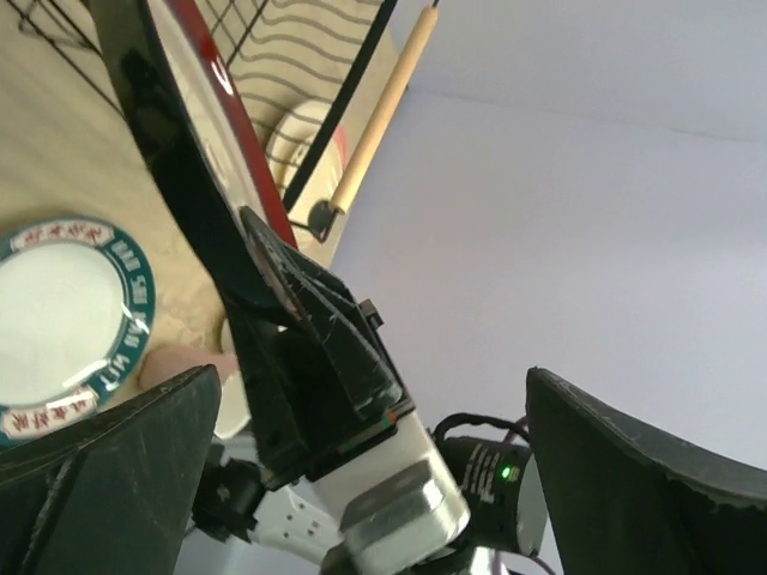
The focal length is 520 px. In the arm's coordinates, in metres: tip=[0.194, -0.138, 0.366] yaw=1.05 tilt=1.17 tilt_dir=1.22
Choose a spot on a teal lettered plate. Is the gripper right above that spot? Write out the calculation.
Teal lettered plate: pixel (41, 318)
Going straight down, the gripper lands: left of the picture
Offset right in the picture ≈ 0.090 m
Offset up in the picture ≈ -0.183 m
Picture right, in the arm's axes = (cos(yaw), sin(yaw)) = (cos(1.05), sin(1.05)) = (0.498, 0.867)
Picture up, in the arm's axes = (-sin(yaw), cos(yaw)) = (-0.867, 0.498)
Move = offset right * picture right + offset up * picture up = 0.090 * (0.498, 0.867) + (-0.183) * (-0.867, 0.498) = (0.203, -0.013) m
Target = tip + move = (0.194, -0.138) + (0.203, -0.013) = (0.397, -0.151) m
Length of the move = sqrt(0.203^2 + (-0.013)^2) = 0.203 m
Lined up (within 0.02 m)? 0.203 >= 0.02, so no
